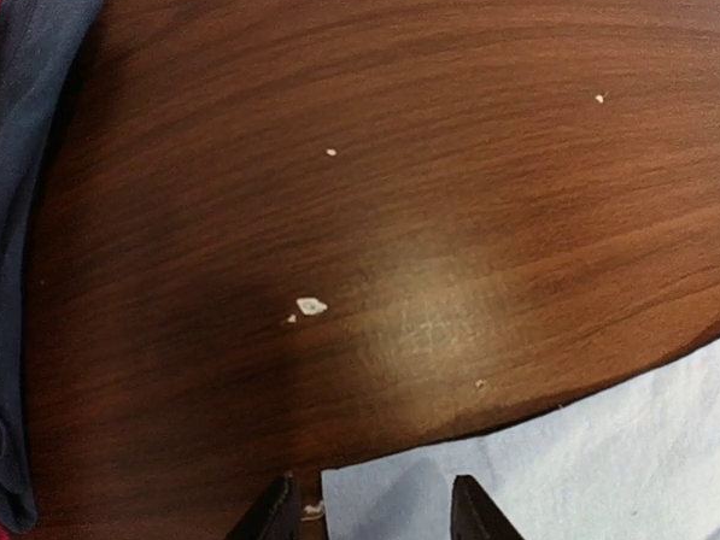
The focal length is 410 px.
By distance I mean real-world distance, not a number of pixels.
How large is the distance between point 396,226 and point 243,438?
0.077 m

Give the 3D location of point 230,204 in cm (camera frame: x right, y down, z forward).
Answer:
(-3.9, -2.0, 11.8)

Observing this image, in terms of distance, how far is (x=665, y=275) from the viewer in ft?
0.409

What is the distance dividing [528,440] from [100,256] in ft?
0.485

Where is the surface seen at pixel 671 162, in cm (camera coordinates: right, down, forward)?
(13.2, -4.8, 13.4)

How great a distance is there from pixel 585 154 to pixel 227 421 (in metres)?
0.151

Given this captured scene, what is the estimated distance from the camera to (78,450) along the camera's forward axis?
0.333 ft

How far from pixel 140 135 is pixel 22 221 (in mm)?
50

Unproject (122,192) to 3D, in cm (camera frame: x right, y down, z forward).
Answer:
(-7.8, -2.6, 11.7)

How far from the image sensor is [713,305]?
0.408ft

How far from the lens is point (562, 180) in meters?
0.127

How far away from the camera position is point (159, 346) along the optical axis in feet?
0.360

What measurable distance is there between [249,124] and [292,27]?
0.045 metres

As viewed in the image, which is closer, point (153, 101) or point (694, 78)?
point (153, 101)

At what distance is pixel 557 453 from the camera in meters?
0.111

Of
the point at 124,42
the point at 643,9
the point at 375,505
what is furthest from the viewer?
the point at 643,9

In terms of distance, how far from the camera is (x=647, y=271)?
124mm

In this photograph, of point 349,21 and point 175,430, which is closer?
point 175,430

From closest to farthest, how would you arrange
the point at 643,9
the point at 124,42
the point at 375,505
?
the point at 375,505, the point at 124,42, the point at 643,9

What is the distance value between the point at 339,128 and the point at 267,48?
0.044 meters

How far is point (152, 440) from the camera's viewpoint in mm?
105

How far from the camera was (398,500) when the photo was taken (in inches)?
4.18

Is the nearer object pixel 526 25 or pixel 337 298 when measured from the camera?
pixel 337 298
